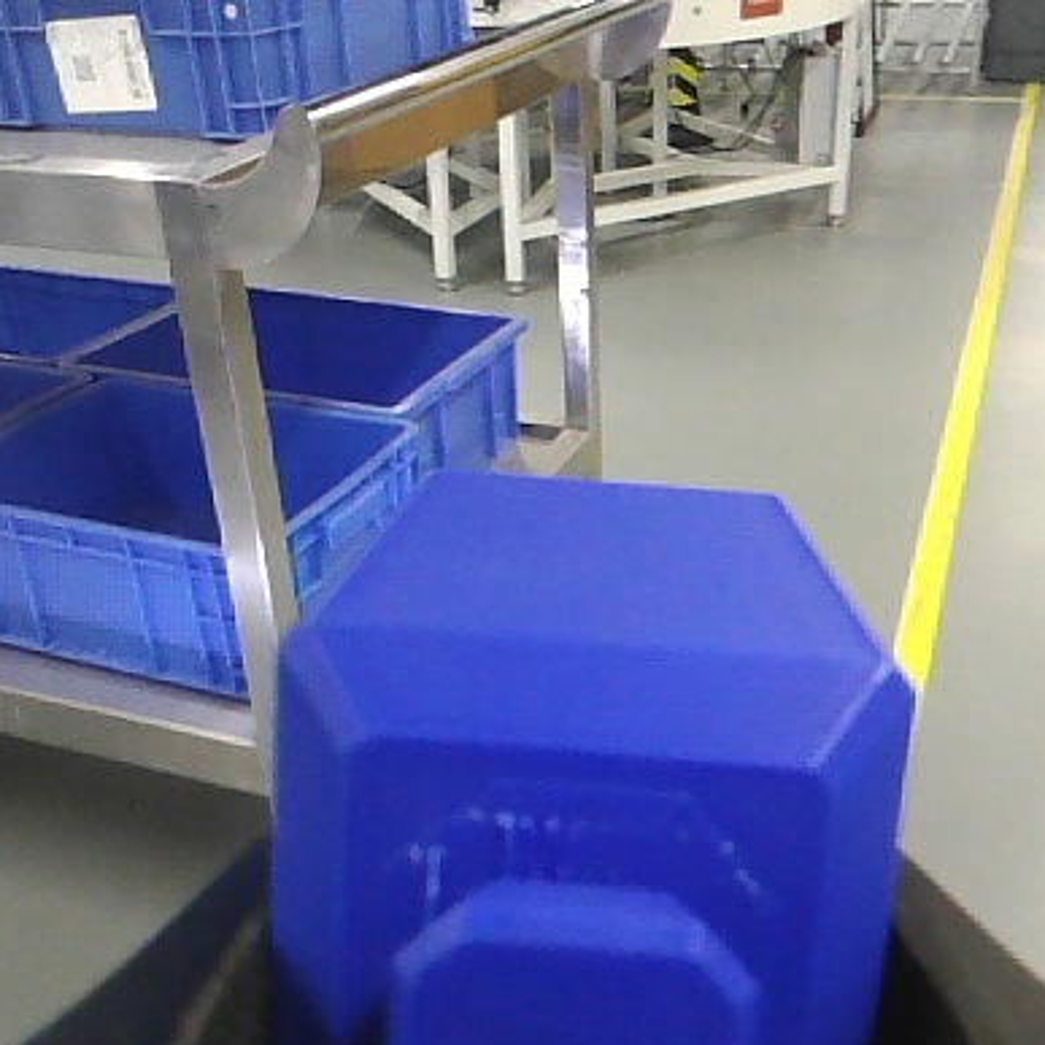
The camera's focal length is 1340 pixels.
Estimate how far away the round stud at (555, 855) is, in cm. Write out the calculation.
Real span: about 4.5 cm
Endpoints: (276, 833), (895, 882)
Apparent span = sqrt((895 - 276)^2 + (882 - 833)^2) = 621 px
Distance from the camera = focal length * real span / apparent span = 1340 * 4.5 / 621 = 9.7 cm
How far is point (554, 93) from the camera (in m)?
1.495
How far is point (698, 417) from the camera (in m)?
2.774
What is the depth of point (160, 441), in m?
1.554
